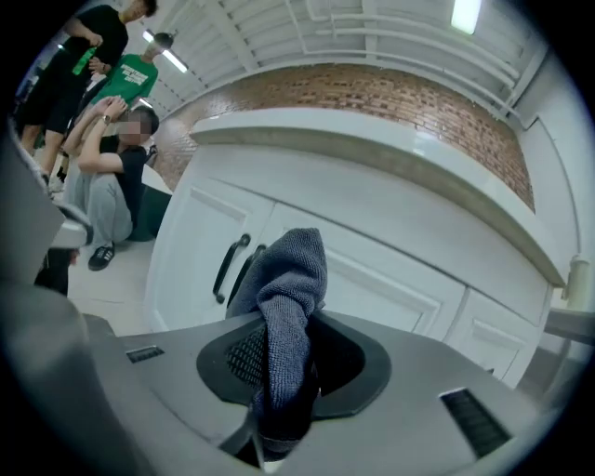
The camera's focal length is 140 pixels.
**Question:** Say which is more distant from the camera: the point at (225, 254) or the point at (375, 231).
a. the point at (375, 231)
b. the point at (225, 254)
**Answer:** b.

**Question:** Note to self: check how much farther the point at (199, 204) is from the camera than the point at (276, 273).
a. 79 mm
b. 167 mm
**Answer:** b.

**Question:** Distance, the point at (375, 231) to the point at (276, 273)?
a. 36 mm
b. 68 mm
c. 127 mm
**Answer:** c.

